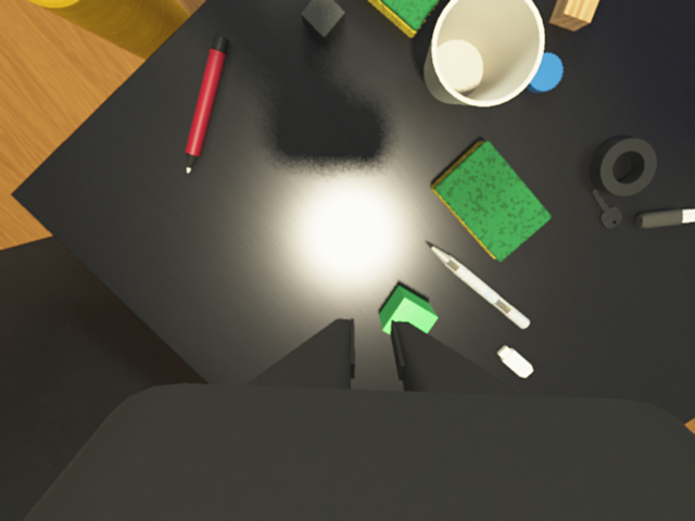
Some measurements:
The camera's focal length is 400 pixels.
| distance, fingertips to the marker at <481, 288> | 0.328 metres |
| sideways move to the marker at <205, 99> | left 0.143 metres |
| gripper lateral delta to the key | right 0.264 metres |
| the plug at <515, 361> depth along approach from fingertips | 0.278 metres |
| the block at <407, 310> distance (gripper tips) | 0.279 metres |
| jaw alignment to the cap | right 0.179 metres and up 0.107 metres |
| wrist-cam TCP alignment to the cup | right 0.117 metres and up 0.126 metres |
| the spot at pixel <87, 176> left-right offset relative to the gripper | left 0.271 metres |
